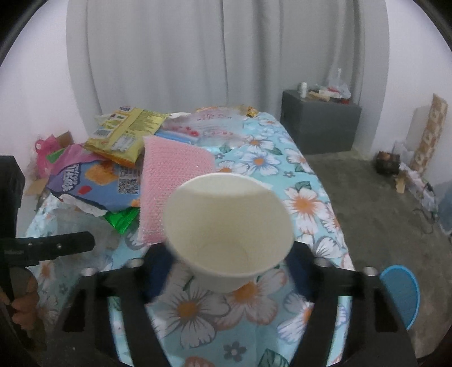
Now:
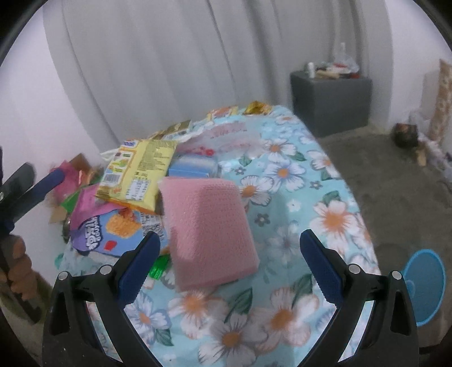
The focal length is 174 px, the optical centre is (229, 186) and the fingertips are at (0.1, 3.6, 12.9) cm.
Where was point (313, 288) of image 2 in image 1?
[280, 264]
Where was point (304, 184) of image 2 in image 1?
[278, 172]
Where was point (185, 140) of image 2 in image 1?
[174, 117]
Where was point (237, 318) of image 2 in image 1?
[197, 286]
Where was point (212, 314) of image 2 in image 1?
[170, 277]
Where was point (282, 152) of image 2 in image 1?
[261, 146]
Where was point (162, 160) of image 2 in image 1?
[152, 125]
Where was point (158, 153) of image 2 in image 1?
[149, 119]
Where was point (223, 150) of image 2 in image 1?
[206, 134]
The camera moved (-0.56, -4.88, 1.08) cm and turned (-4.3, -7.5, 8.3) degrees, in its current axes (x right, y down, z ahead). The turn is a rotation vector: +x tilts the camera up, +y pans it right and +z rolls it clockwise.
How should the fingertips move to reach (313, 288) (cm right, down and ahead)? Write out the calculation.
Same point in image 1: (280, 264)
Lens distortion: too large to triangulate
Estimated depth ≈ 13.6 cm
Right of the camera ≈ 8.4 cm
Down from the camera ≈ 10.3 cm
From the fingertips = (right, down, depth) - fingertips = (8.4, 10.3, 13.6) - (0.1, 3.6, 12.9) = (8.3, 6.7, 0.7) cm
Between the fingers? no
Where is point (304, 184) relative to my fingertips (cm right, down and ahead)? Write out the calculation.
Same point in image 1: (278, 172)
Lens distortion: small
With the camera's turn undone = (278, 172) rotated by (4.3, 7.5, -8.3) degrees = (301, 149)
Disparity in y = 149 - 184 = -35 px
Pixels from centre = 149 - 186 = -37 px
Depth = (focal length * move down - pixels from centre * move ahead) / disparity = (174 * (-4.88) - (-37) * 1.08) / (-35) = (-849.12 - (-39.96)) / (-35) = -809.16 / (-35) = 23.1 cm
Right of the camera ≈ 10.7 cm
Down from the camera ≈ -0.3 cm
From the fingertips = (right, down, depth) - fingertips = (10.7, -0.3, 23.1) - (0.1, 3.6, 12.9) = (10.6, -3.9, 10.2) cm
Between the fingers? no
